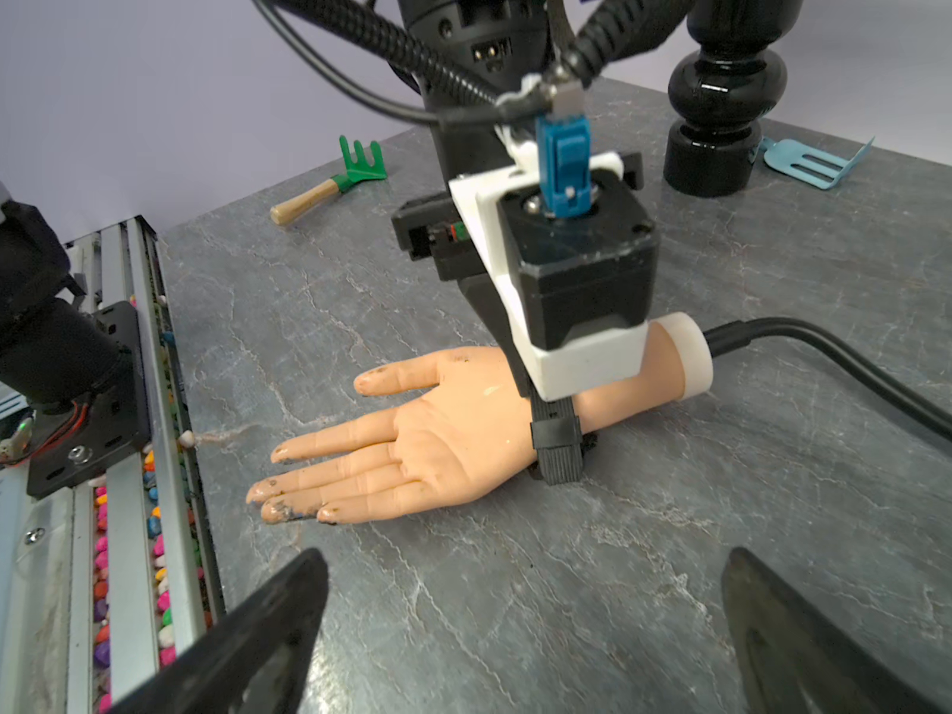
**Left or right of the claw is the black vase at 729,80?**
right

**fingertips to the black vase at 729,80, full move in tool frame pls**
18.3cm to the right, 12.8cm up, 35.8cm forward

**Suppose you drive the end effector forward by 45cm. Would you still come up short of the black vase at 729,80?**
nope

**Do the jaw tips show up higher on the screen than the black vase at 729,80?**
nope

